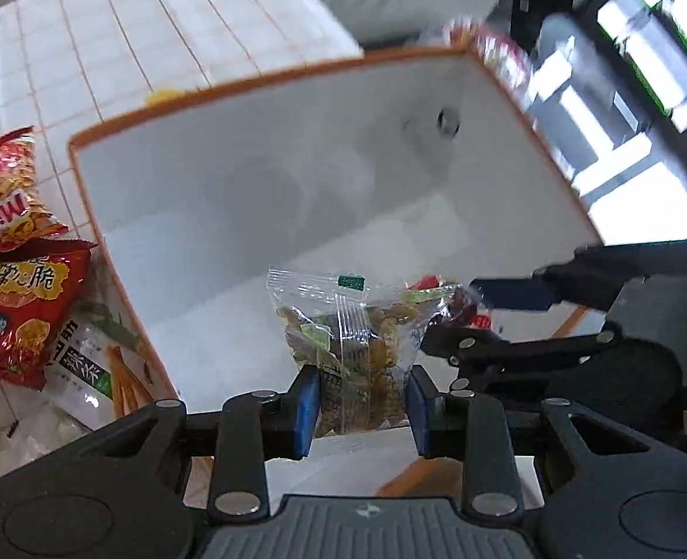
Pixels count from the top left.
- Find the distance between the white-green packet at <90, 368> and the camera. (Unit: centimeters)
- around 23.0 centimeters
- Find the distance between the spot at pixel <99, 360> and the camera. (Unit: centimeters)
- around 23.5 centimeters
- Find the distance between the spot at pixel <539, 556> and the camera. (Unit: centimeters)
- around 4.7 centimeters
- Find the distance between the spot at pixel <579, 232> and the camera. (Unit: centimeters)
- around 29.8 centimeters
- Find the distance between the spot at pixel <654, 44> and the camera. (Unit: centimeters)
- around 137.0 centimeters
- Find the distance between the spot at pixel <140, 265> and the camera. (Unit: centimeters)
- around 27.1 centimeters
